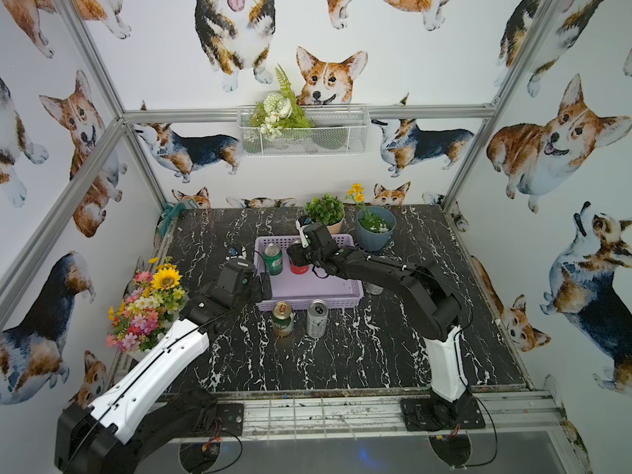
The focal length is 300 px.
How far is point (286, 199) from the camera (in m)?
1.250
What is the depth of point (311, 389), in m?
0.805
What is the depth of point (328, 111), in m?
0.934
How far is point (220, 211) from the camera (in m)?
1.242
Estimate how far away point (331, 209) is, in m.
1.039
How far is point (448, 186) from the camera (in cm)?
121.7
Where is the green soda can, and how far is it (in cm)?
(273, 255), 95.8 cm
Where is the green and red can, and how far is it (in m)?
(282, 316), 0.824 m
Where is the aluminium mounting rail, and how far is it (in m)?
(268, 417), 0.764 m
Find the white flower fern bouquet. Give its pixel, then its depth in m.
(278, 111), 0.796 m
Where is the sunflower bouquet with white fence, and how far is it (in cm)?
(155, 300), 77.9 cm
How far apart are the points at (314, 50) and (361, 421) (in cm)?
100.8
